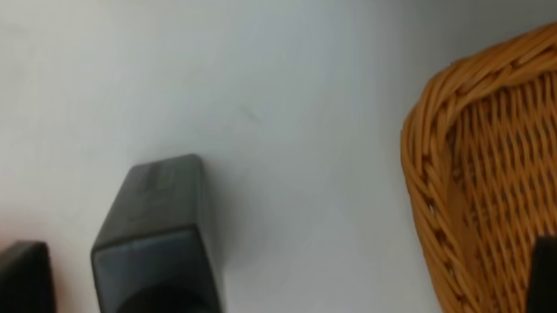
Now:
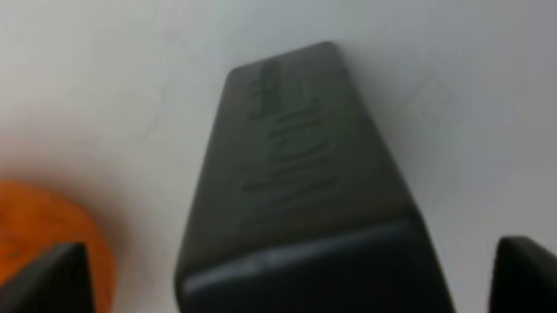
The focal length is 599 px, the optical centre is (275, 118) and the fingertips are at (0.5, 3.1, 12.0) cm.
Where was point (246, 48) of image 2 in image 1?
[140, 155]
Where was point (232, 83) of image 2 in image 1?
[130, 175]
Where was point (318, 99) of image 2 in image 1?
[176, 183]
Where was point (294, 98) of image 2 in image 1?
[163, 182]
